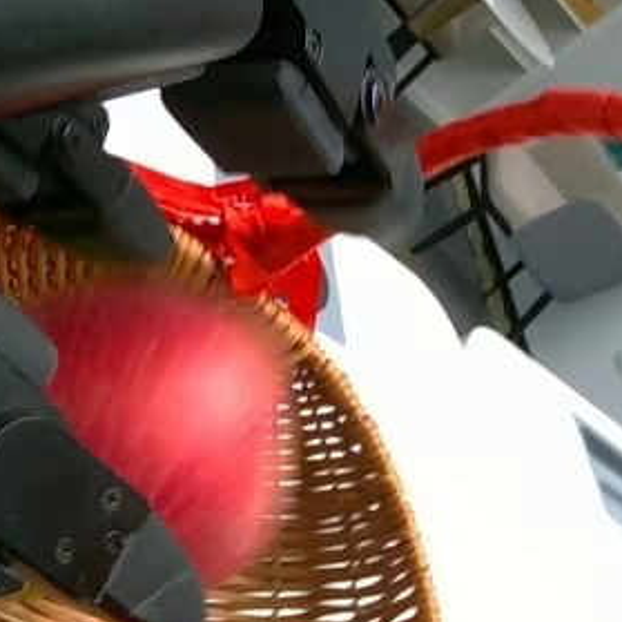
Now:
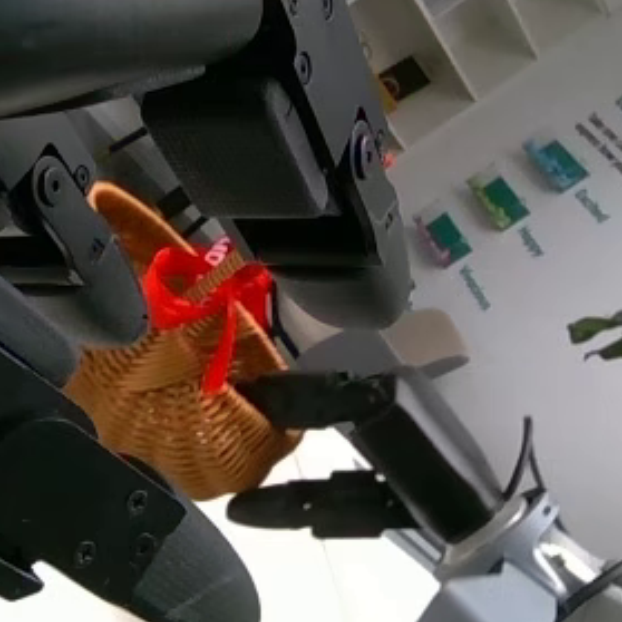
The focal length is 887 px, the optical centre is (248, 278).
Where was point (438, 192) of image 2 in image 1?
out of view
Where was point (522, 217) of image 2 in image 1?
out of view
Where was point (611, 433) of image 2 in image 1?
out of view
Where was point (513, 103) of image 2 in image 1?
out of view
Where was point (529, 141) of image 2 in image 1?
out of view
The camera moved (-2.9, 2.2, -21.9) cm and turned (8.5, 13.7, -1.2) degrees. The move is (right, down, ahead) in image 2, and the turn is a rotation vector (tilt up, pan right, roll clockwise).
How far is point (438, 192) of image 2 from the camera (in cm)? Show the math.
Same point in image 1: out of view, so can't triangulate
Estimated depth ≈ 383.6 cm
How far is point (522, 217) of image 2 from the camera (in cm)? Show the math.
Same point in image 1: out of view, so can't triangulate
Estimated depth ≈ 350.2 cm
